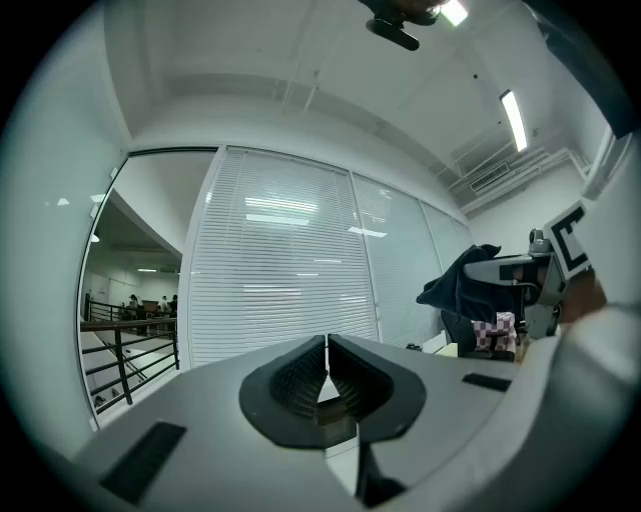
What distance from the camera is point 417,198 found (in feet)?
5.046

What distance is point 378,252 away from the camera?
40.35 inches

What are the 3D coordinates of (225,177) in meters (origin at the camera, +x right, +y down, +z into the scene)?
(-0.617, -0.514, 0.813)

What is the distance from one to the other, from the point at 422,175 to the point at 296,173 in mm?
2048

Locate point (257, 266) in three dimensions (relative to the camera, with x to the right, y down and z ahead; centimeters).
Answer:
(-32.1, 4.9, 72.7)

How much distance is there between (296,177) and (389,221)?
2.682 ft

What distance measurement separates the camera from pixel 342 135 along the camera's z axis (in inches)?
57.17

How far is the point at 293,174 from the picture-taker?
101.5 cm

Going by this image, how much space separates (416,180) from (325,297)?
203.0 cm

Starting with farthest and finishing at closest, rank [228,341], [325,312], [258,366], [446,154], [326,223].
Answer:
1. [446,154]
2. [326,223]
3. [325,312]
4. [228,341]
5. [258,366]

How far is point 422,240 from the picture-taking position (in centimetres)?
128.2

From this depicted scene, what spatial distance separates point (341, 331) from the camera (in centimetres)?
75.7

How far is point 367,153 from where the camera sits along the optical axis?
1489 millimetres

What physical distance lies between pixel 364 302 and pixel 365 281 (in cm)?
13.2

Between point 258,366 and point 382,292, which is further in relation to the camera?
point 382,292

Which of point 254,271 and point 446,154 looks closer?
point 254,271

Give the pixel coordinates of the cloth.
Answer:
(462, 284)

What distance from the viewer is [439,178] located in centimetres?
223.5
